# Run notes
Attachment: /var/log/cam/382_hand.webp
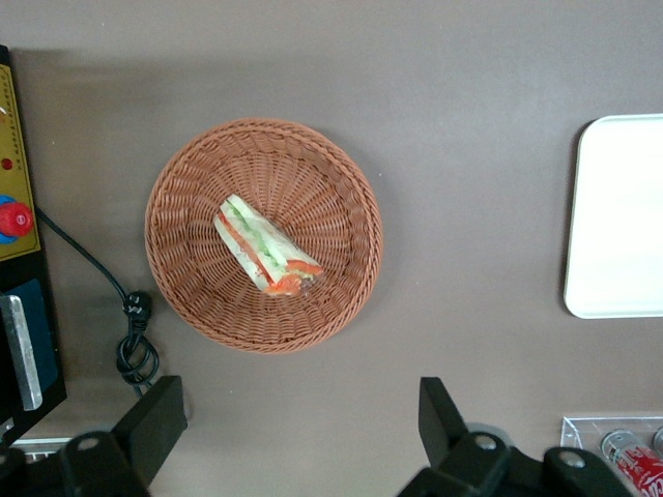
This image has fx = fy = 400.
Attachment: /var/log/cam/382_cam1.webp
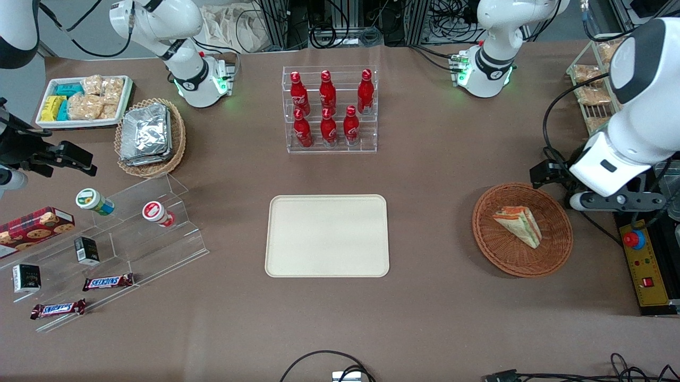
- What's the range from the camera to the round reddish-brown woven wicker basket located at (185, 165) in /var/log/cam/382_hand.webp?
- 48.2 centimeters.
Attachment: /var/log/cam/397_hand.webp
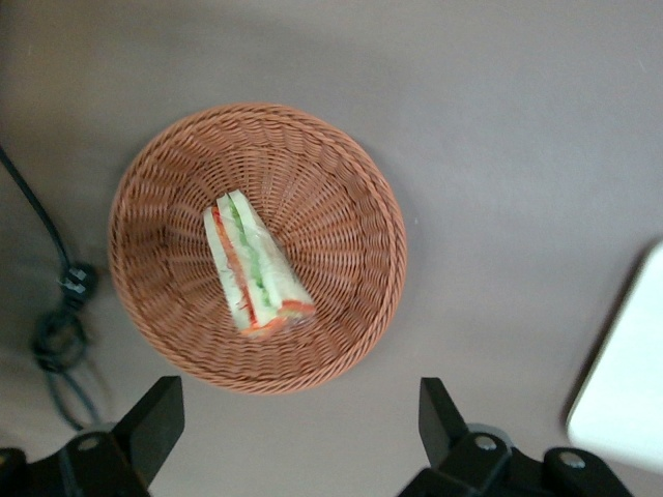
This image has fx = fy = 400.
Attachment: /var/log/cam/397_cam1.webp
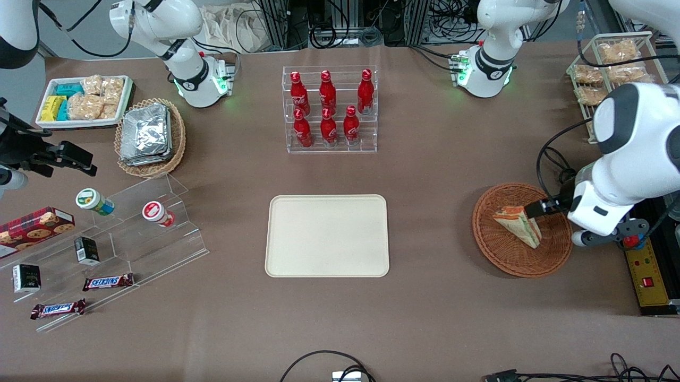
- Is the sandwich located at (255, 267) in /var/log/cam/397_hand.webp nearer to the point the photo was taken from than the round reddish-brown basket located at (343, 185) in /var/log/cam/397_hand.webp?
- Yep.
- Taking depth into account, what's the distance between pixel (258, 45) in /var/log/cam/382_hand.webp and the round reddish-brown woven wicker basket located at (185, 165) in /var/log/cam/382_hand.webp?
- 17.3 centimeters.
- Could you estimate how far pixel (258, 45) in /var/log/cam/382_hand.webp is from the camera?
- 49.1 centimeters.
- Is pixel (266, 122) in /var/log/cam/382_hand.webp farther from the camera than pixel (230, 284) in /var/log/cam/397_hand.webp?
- Yep.
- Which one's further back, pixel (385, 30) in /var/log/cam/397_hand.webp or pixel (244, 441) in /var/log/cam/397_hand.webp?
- Pixel (244, 441) in /var/log/cam/397_hand.webp.
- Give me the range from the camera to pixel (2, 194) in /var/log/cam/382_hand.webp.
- 47.7 centimeters.
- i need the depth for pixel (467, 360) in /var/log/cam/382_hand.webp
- 57.9 centimeters.
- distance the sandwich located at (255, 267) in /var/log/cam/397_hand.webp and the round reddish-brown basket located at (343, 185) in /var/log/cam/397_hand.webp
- 12.9 centimeters.
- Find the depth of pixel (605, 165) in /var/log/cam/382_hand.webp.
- 51.0 centimeters.
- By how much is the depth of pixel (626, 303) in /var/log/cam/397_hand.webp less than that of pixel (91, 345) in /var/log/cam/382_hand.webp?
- 14.6 centimeters.
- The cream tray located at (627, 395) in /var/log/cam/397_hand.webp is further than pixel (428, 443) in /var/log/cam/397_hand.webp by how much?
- 33.6 centimeters.
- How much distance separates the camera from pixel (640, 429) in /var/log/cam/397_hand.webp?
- 47.9 centimeters.
